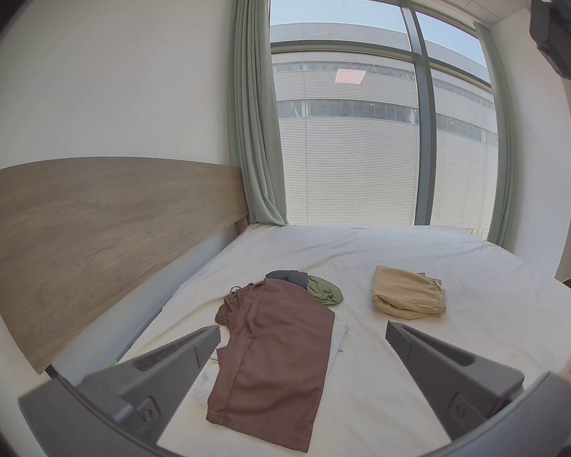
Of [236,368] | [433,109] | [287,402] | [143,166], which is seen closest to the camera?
[287,402]

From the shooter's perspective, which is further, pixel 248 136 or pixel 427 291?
pixel 248 136

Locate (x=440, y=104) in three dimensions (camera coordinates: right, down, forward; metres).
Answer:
(1.434, -1.222, 1.114)

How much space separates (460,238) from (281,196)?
1436 mm

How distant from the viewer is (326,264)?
2.488 feet

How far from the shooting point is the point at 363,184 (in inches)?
57.86

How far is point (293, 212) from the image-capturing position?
1558 mm

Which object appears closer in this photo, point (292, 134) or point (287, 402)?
point (287, 402)

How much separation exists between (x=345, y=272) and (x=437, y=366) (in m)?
0.684

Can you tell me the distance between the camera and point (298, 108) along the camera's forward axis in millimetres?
1352

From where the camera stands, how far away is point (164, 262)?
0.573m

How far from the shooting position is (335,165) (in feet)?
4.758

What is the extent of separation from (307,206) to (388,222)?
2.642ft

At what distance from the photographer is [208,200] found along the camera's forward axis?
3.013 feet

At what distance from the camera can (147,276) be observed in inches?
19.11

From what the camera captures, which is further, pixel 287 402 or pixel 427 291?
pixel 427 291

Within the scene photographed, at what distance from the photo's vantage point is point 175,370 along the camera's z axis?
0.166 ft

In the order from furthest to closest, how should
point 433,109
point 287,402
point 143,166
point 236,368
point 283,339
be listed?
point 433,109 > point 143,166 > point 283,339 > point 236,368 > point 287,402

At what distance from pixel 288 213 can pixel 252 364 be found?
1333 millimetres

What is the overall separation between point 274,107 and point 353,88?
0.736 metres

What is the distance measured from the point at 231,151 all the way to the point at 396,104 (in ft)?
4.936

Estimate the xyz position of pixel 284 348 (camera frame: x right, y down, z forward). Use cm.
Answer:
(-0.5, 25.1, 32.8)

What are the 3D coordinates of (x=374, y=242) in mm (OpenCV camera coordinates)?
(540, 83, 998)
